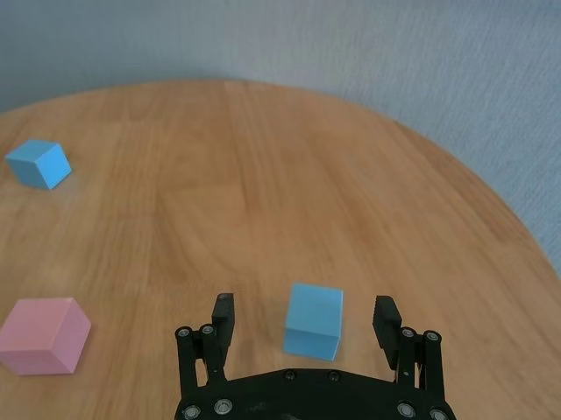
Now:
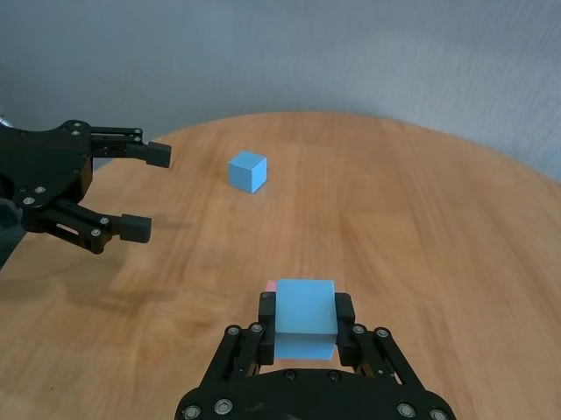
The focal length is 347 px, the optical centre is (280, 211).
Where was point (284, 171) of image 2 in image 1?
[97, 156]
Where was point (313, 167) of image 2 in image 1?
[134, 146]
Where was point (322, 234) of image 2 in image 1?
[131, 222]
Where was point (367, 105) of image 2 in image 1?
[208, 68]
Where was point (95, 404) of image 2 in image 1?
out of view
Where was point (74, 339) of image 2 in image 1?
out of view
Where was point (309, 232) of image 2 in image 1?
[115, 223]
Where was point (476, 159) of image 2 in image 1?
[319, 110]
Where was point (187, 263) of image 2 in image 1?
out of view
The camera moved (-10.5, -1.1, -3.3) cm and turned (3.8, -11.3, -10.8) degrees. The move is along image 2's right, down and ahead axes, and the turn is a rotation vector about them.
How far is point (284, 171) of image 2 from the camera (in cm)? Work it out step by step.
In image 1: (97, 156)
Lens distortion: small
Corrected for the turn = (97, 156) rotated by (-3.8, 11.3, 10.8) degrees = (188, 158)
Parallax in x = 188 - 284 = -96 px
Pixels from centre = 188 - 280 = -92 px
Depth = (focal length * move right - pixels from centre * move ahead) / parallax = (347 * (-10.5) - (-92) * (-3.3)) / (-96) = (-3643.5 - 303.6) / (-96) = -3947.1 / (-96) = 41.1 cm
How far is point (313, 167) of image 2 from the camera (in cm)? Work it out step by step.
In image 1: (134, 146)
Lens distortion: small
Corrected for the turn = (134, 146) rotated by (-3.8, 11.3, 10.8) degrees = (221, 154)
Parallax in x = 221 - 313 = -92 px
Pixels from centre = 221 - 280 = -59 px
Depth = (focal length * move right - pixels from centre * move ahead) / parallax = (347 * (-10.5) - (-59) * (-3.3)) / (-92) = (-3643.5 - 194.7) / (-92) = -3838.2 / (-92) = 41.7 cm
